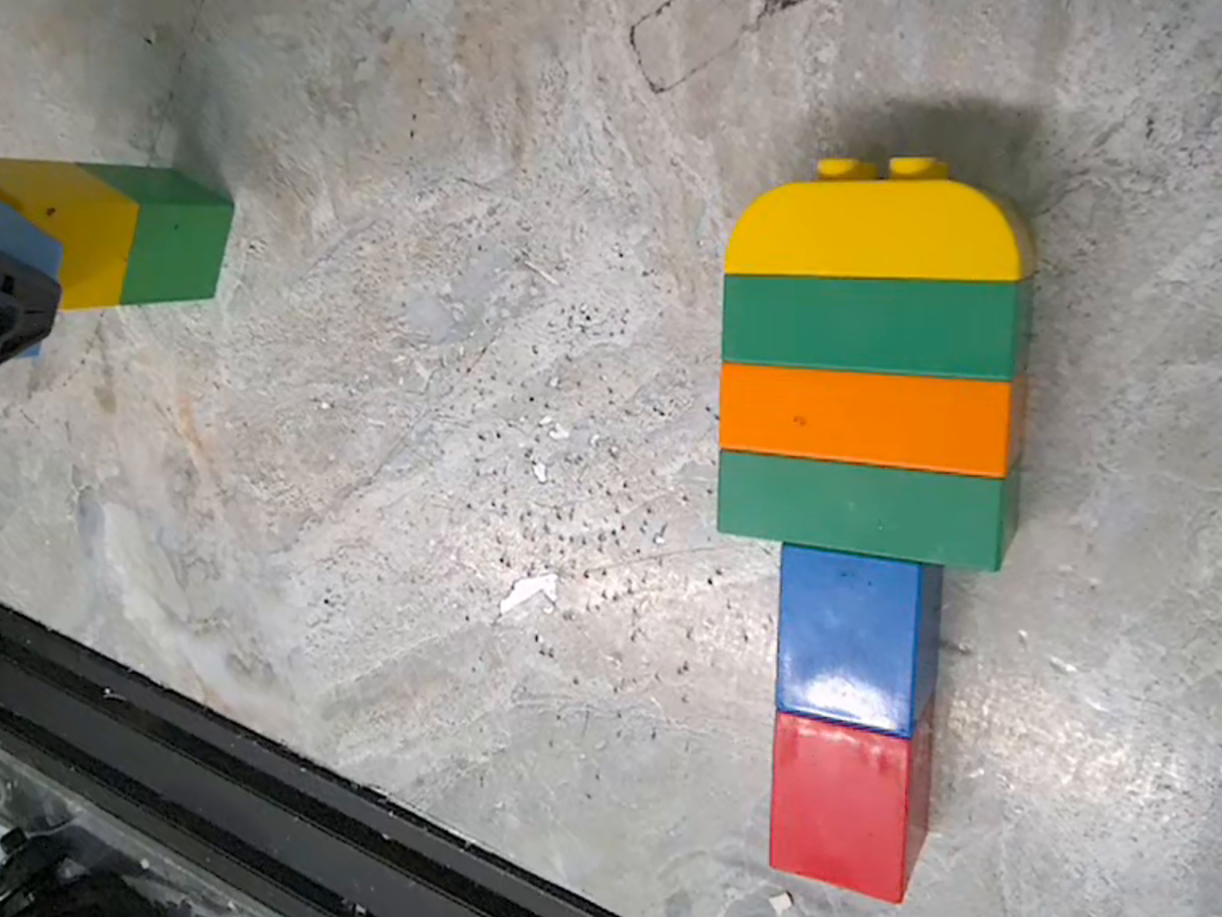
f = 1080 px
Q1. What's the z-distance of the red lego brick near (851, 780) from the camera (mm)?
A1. 251

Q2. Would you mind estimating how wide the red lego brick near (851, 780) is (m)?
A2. 0.036

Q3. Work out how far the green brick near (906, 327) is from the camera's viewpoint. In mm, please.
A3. 231

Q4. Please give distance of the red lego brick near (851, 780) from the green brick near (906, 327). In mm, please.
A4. 98

